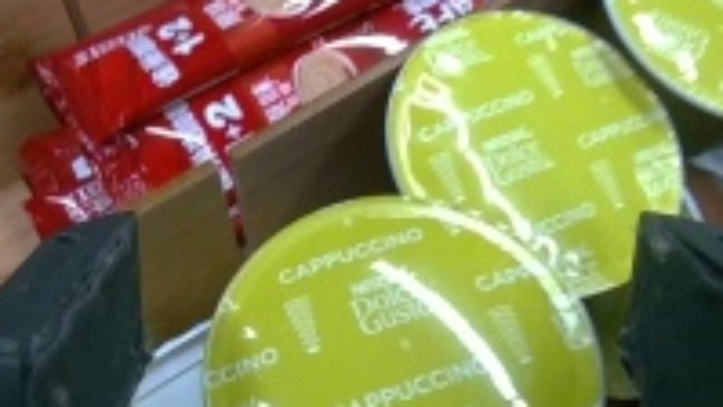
Which has the lower depth value, the spot at (608, 5) or the spot at (514, 390)? Return JSON.
Answer: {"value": "spot at (514, 390)"}
The spot at (303, 67) is it farther from camera than the spot at (510, 383)? Return JSON.
Answer: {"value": true}
300 millimetres: is the spot at (619, 234) farther than that from the camera? Return JSON.
Answer: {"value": false}
Is the separation between the spot at (415, 274) and the camera under 220 millimetres? Return JSON.
Answer: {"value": true}
Does the spot at (325, 110) lie beyond 68 millimetres of the camera? Return JSON.
Answer: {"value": true}
Say how far the spot at (415, 274) is from the spot at (608, 5). Answer in millimeters. A rough figure will do. Return JSON.
Answer: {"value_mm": 67}
